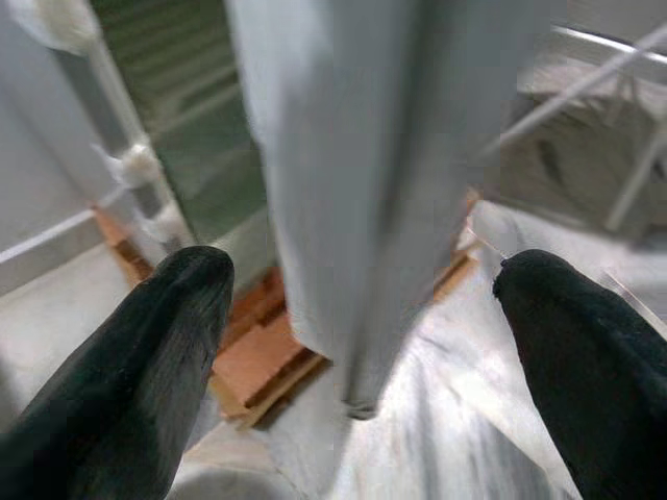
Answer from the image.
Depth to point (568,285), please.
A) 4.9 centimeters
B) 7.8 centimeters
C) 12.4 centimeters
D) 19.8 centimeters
B

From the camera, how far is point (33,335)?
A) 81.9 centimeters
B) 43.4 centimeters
A

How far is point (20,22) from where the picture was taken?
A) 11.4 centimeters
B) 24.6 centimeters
B

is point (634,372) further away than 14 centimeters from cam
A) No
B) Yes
A

